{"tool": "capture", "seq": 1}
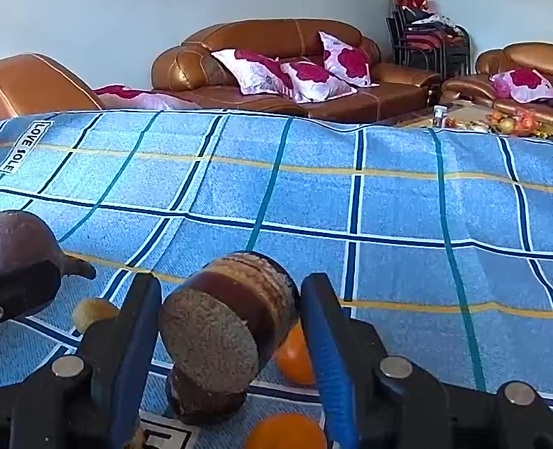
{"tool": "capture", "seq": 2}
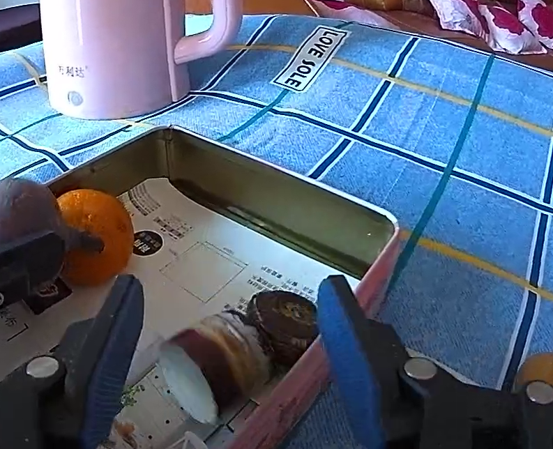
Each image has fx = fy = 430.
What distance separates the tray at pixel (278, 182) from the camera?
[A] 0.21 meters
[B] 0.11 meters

[A]

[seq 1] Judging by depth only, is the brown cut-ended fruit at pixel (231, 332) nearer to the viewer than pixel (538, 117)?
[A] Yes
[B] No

[A]

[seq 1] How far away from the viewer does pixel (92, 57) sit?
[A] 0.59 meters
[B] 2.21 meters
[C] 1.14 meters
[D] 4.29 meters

[B]

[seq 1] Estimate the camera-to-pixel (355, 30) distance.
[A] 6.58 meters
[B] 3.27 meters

[B]

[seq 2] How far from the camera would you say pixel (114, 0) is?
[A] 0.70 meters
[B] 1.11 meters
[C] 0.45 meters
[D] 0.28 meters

[D]

